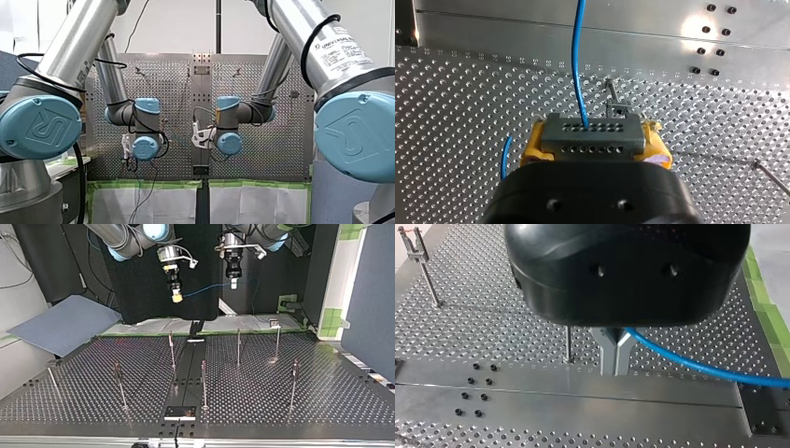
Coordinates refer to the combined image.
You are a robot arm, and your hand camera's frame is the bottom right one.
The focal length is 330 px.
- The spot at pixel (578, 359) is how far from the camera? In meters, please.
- The depth is 0.595 meters.
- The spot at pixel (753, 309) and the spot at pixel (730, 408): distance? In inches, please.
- It comes to 10.6 inches.
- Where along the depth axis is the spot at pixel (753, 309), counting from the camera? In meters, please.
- Depth: 0.701 meters.
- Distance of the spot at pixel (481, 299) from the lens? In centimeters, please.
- Depth: 69.6 centimeters.
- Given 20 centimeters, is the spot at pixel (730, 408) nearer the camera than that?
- no
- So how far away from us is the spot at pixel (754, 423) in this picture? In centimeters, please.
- 50.8 centimeters.
